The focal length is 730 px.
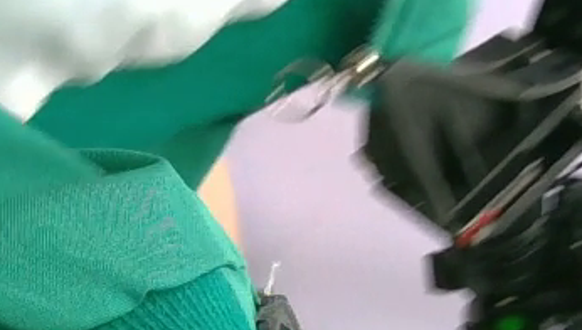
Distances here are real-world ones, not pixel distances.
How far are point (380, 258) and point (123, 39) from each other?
1.971ft

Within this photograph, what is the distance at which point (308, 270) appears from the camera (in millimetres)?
794

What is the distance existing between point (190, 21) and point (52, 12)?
49 mm

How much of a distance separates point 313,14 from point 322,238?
520 millimetres

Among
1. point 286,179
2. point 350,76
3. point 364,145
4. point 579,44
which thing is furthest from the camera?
point 286,179

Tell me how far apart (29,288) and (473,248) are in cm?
32.8

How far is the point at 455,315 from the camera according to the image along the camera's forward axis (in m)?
0.768

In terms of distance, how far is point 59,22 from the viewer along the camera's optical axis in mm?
191

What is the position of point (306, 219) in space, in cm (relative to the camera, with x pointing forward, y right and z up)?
(78.6, 1.7, -6.0)

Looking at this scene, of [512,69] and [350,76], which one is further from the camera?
[512,69]

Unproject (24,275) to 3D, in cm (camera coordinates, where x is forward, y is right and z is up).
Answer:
(7.5, -2.8, -1.2)

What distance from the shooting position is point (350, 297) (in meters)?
0.788

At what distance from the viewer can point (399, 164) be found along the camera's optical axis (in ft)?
0.988

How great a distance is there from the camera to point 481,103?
308 mm

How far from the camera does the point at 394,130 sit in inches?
11.22

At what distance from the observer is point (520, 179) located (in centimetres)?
32.3

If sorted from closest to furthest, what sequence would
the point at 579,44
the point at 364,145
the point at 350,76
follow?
the point at 350,76 → the point at 364,145 → the point at 579,44

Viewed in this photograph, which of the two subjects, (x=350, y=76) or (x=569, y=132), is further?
(x=569, y=132)

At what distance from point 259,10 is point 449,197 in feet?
0.386

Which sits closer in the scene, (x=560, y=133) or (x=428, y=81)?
(x=428, y=81)

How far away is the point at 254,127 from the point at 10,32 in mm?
595

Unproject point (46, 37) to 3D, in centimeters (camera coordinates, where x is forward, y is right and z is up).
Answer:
(18.9, -6.4, 3.3)

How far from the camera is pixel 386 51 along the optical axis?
27.5cm
